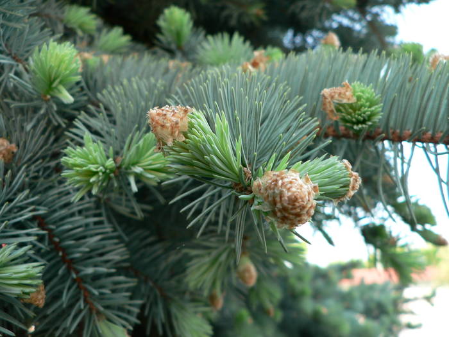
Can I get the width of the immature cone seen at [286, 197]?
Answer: 13mm
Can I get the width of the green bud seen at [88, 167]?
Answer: 19mm
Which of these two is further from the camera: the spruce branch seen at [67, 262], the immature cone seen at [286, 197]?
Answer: the spruce branch
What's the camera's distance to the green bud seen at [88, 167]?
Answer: 180mm
